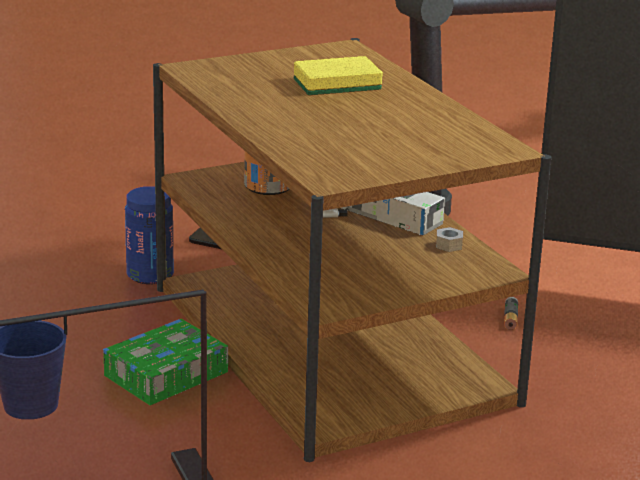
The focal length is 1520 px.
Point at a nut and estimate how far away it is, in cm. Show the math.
Location: (449, 239)
Edges: (436, 239), (462, 239)
Size in the image = 462 − 436 = 26 px
Physical size ≈ 3.2 cm
Distance from the camera = focal length × physical size / size in the image = 1520 × 3.2 / 26 = 187.1 cm
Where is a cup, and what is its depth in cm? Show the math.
Location: (31, 375)
Edges: (33, 321), (33, 418)
Size in the image = 418 − 321 = 97 px
Physical size ≈ 10.1 cm
Distance from the camera = focal length × physical size / size in the image = 1520 × 10.1 / 97 = 158.3 cm
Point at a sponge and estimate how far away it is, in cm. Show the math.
Location: (337, 75)
Edges: (294, 78), (381, 72)
Size in the image = √((381 − 294)² + (78 − 72)²) = 87 px
Physical size ≈ 11.2 cm
Distance from the camera = focal length × physical size / size in the image = 1520 × 11.2 / 87 = 195.7 cm
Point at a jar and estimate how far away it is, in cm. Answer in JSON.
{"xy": [146, 235], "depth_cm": 212.4}
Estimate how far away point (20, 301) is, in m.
2.106
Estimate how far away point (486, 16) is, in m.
3.391
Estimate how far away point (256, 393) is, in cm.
188.9
